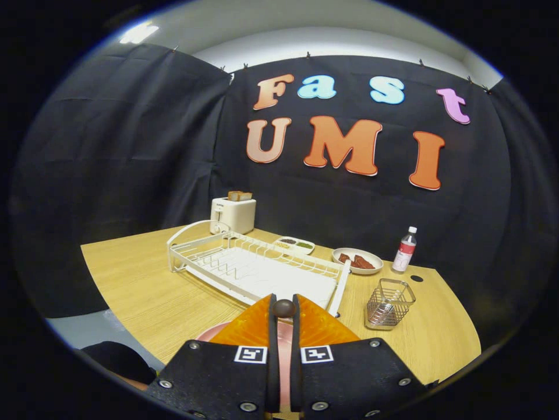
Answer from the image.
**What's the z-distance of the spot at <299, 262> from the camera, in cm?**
54.3cm

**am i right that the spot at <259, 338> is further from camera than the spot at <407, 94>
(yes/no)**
no

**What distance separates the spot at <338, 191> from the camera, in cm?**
79.8cm

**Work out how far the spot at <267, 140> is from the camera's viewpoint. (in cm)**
94.1cm

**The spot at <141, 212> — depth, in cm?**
81.0cm

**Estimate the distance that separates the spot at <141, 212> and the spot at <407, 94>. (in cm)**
149.7cm

